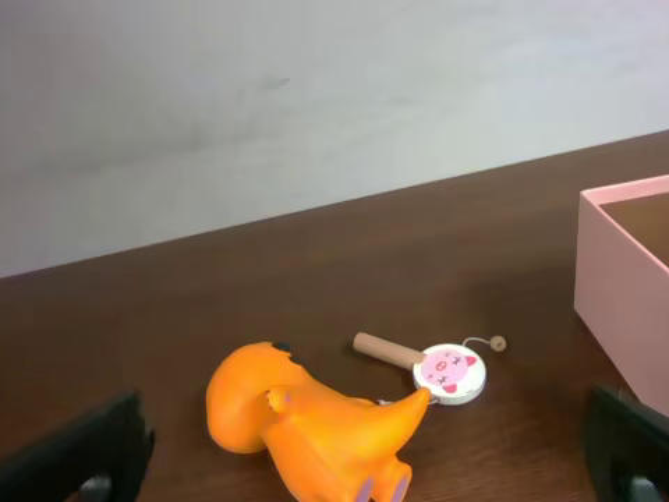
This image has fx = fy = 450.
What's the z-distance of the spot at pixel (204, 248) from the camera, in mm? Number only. 598
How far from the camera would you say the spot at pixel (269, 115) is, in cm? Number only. 57.3
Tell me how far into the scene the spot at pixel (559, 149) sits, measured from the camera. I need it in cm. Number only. 60.4
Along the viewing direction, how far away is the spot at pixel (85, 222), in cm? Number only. 63.1
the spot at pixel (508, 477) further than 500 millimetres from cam No.
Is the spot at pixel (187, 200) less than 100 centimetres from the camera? Yes.
